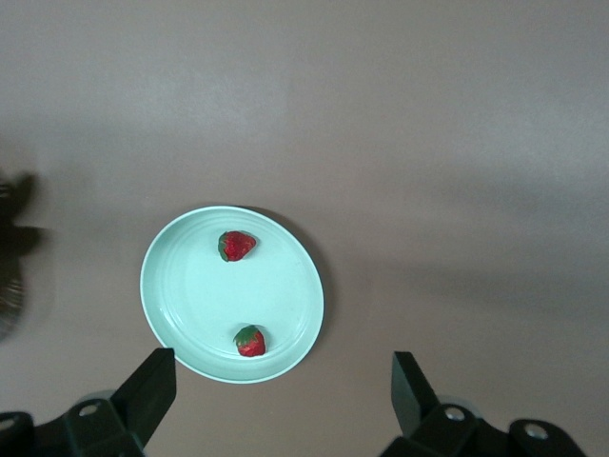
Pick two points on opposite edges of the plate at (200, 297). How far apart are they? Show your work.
Actual span ≈ 19.8 cm
Opposite edges: (164, 227), (298, 361)
Span in the image = √((298 - 164)² + (361 - 227)²) = 190 px
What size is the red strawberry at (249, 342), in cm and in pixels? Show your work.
Actual span ≈ 3.0 cm
Opposite edges: (245, 328), (254, 355)
Span in the image = √((254 - 245)² + (355 - 328)²) = 28 px
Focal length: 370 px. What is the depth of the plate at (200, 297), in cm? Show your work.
Distance from the camera = focal length × actual span / span in the image = 370 × 19.8 / 190 = 38.6 cm
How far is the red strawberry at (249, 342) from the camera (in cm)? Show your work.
Distance from the camera = focal length × actual span / span in the image = 370 × 3.0 / 28 = 39.6 cm
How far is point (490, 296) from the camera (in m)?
0.373
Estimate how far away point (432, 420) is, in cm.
10.2
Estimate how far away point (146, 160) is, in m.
0.388
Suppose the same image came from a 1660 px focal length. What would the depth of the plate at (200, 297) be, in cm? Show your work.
Distance from the camera = focal length × actual span / span in the image = 1660 × 19.8 / 190 = 173.0 cm
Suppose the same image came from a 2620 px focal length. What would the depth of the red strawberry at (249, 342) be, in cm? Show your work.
Distance from the camera = focal length × actual span / span in the image = 2620 × 3.0 / 28 = 280.7 cm
